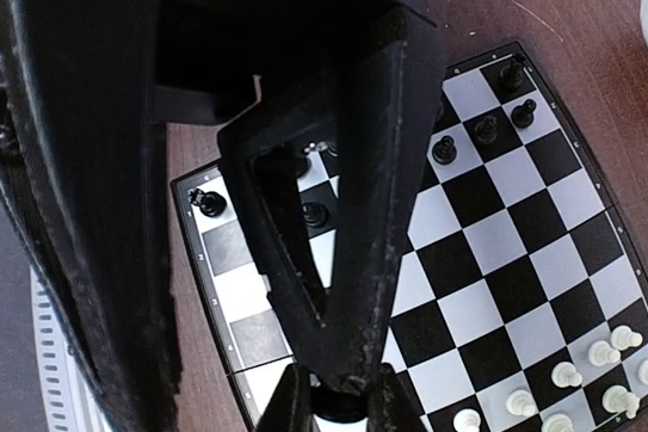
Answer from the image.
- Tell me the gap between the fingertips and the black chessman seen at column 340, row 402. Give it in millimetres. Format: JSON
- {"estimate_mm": 12}
